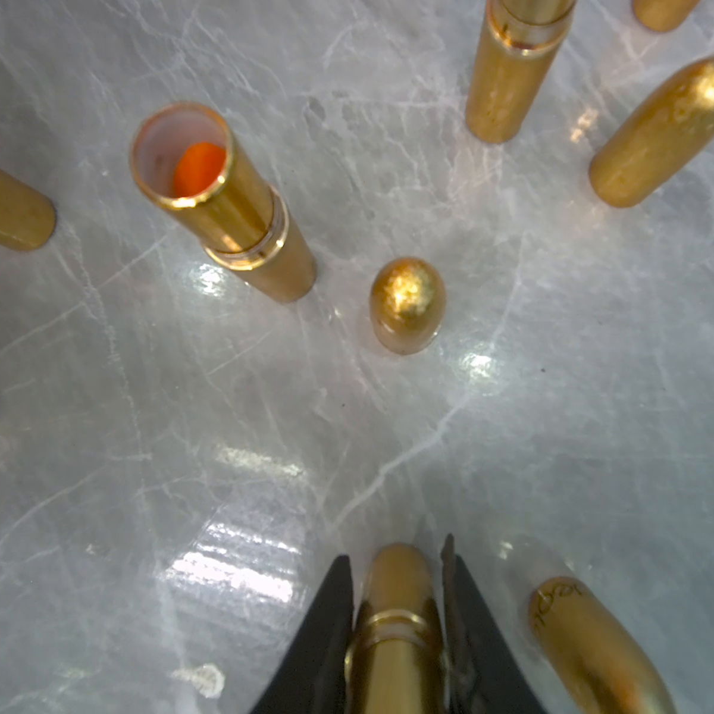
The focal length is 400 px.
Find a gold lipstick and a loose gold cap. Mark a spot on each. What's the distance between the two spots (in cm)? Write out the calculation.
Gold lipstick: pixel (400, 593), depth ≈ 8.5 cm
Loose gold cap: pixel (593, 644), depth ≈ 8.8 cm
Difference across the image ≈ 4.4 cm
Depth difference = 8.8 - 8.5 = 0.3 cm
Total distance = √(difference across the image² + depth difference²) = √(4.4² + 0.3²) = 4.4 cm
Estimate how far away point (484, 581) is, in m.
0.111
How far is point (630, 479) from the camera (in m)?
0.114
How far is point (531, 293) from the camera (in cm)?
11.9
